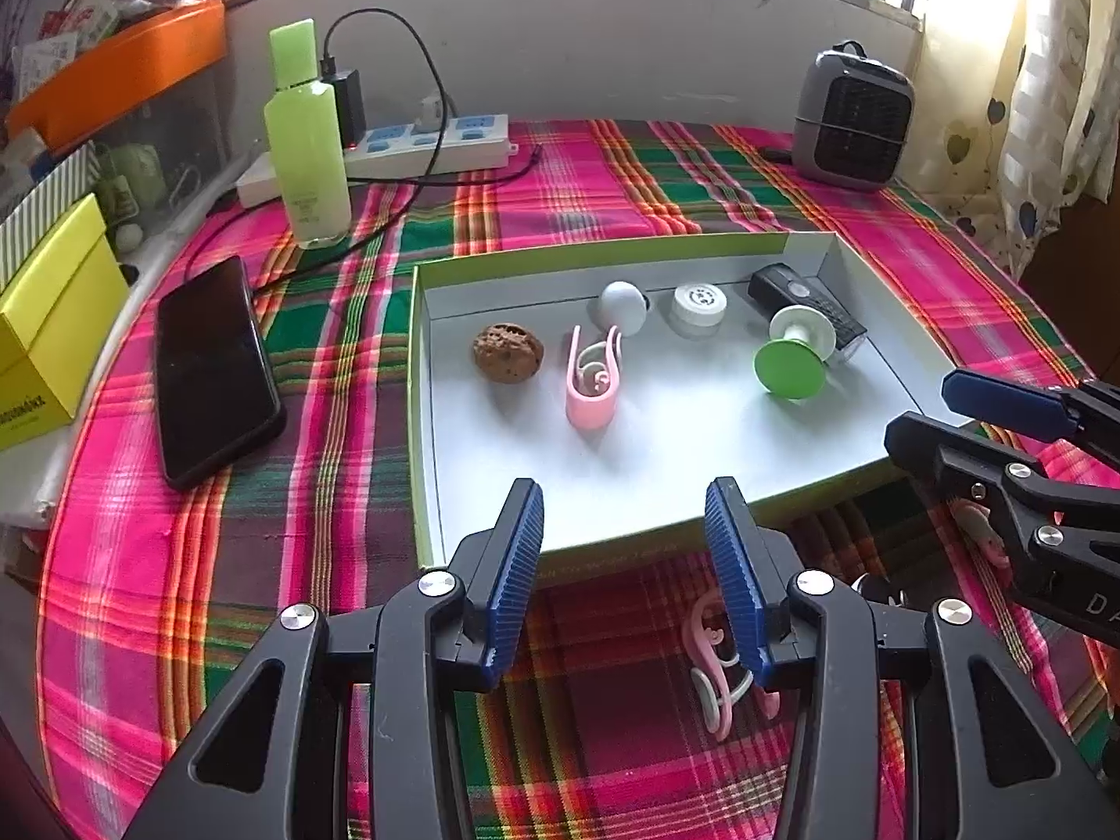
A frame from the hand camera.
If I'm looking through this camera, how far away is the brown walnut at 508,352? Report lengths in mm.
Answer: ~193 mm
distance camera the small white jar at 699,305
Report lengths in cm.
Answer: ~22.9 cm
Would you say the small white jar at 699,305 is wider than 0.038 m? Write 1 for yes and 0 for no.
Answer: 0
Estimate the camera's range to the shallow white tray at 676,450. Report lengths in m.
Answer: ~0.194 m
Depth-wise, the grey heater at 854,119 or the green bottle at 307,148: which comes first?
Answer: the green bottle
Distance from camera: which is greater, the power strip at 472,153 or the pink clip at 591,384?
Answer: the power strip
